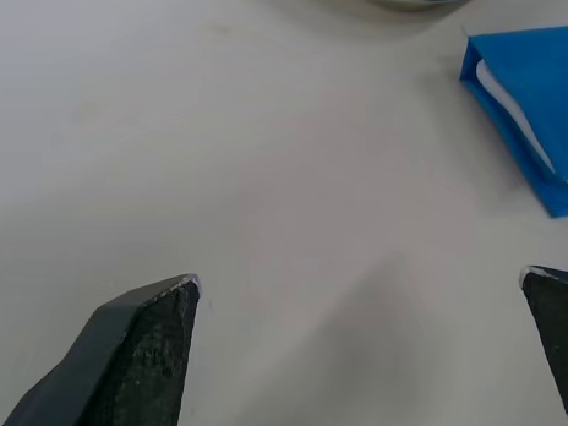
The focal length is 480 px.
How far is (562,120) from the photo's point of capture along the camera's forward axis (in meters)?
0.165

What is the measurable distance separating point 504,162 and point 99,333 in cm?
16.1

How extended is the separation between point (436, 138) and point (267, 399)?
0.389 ft

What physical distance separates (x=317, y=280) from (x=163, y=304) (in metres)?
0.072

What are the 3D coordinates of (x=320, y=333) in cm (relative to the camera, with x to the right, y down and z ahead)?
(1.0, 3.5, 13.7)

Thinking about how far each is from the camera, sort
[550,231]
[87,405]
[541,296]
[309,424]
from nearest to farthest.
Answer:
[87,405] < [541,296] < [309,424] < [550,231]

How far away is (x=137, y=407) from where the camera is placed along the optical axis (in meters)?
0.068

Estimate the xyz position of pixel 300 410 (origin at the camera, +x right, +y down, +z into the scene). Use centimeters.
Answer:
(0.4, 5.2, 12.3)

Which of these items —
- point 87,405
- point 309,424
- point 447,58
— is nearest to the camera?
point 87,405

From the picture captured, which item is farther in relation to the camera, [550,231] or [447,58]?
[447,58]

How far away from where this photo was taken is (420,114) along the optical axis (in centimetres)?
19.4

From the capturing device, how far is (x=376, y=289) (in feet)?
0.477

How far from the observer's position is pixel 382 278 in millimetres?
148

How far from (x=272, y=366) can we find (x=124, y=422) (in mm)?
70

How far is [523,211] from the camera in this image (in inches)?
6.56

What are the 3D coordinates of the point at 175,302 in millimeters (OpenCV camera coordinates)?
(-20, 16, 88)

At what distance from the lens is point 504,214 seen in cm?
16.5

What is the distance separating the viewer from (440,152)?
0.595ft

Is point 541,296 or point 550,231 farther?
point 550,231

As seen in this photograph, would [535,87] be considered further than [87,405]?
Yes

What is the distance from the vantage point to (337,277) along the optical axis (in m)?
0.148

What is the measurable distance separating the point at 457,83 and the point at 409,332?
12.0cm

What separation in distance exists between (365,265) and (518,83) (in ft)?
0.309
